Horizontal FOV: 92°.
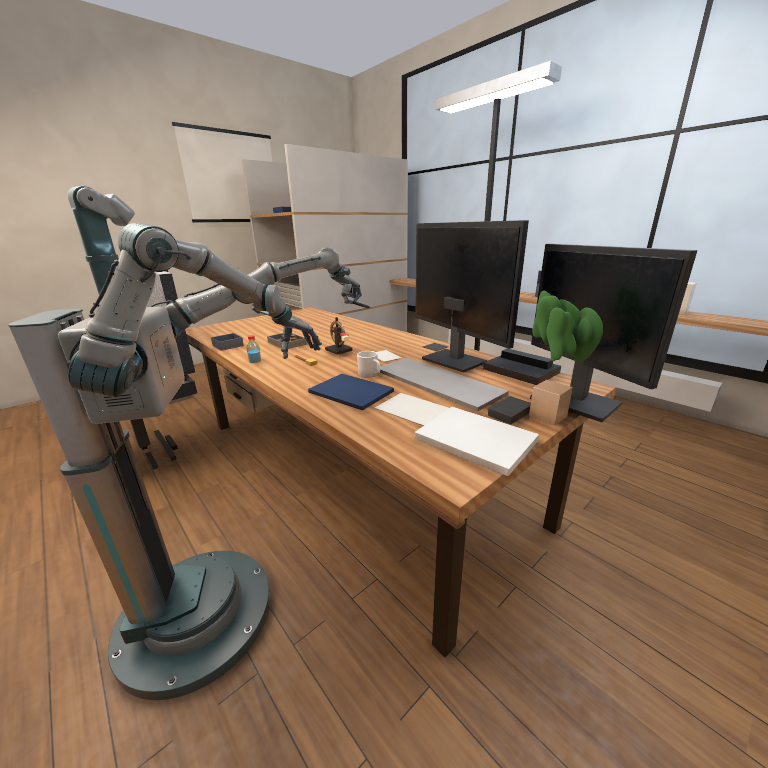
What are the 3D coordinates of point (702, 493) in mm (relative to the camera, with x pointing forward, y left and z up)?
(1973, -1706, -586)

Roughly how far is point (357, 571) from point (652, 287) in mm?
1473

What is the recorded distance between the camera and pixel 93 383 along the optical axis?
76.8cm

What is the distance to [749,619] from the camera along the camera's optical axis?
1349 millimetres

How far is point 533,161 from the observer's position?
3.02 m

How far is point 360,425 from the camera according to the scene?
4.013ft

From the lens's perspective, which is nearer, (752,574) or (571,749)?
(571,749)

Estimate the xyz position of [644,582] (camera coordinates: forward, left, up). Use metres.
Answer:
(1.496, -1.058, -0.806)

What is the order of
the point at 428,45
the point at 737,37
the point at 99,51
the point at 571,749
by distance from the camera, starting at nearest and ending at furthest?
the point at 571,749 < the point at 737,37 < the point at 99,51 < the point at 428,45

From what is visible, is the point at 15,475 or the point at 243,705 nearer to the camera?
the point at 243,705

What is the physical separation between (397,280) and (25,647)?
3567 mm

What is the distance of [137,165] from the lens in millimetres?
3240

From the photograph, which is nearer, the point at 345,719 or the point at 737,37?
the point at 345,719

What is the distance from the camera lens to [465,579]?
1.53 meters

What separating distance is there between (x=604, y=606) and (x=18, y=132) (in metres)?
4.67

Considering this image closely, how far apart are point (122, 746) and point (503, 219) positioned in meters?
3.86

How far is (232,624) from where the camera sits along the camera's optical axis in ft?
4.35

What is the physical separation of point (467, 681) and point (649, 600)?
804 mm

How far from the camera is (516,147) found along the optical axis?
3084 mm

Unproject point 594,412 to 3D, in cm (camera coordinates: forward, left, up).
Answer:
(122.6, -70.1, -9.5)

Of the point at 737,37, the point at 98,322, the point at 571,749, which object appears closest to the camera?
the point at 98,322

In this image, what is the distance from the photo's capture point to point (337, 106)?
14.034 ft

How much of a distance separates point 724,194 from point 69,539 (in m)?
4.10
